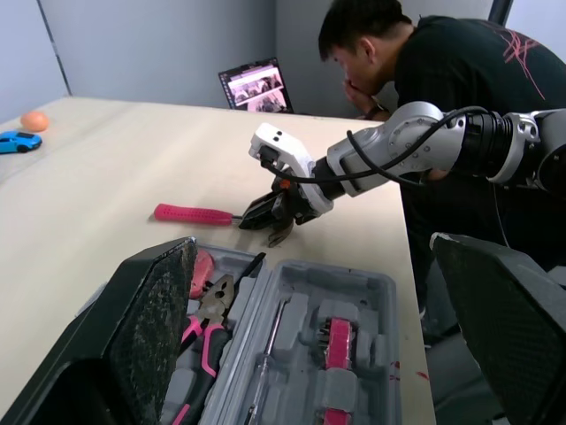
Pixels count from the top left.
How much more remote from the camera is point (x=222, y=256) than point (x=305, y=390), in mm? Return JSON.
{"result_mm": 108}
How much more remote from the camera is point (x=326, y=204) than point (x=315, y=391), in mm? Return JSON.
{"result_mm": 119}
How much more remote from the camera is point (x=294, y=265) than point (x=256, y=361), in mm? Return JSON.
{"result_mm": 79}
